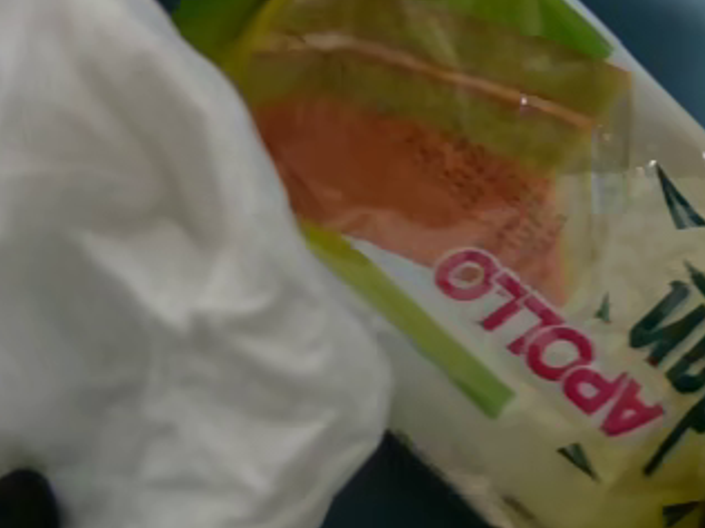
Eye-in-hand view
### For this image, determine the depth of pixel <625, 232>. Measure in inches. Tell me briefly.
Maybe 3.5 inches.

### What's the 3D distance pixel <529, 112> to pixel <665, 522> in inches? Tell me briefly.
approx 2.2 inches

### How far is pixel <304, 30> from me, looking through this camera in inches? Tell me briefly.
It's about 3.4 inches away.

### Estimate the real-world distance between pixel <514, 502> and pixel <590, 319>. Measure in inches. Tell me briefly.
Around 1.0 inches, point to point.

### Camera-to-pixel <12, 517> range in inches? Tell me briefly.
The camera is 3.4 inches from pixel <12, 517>.

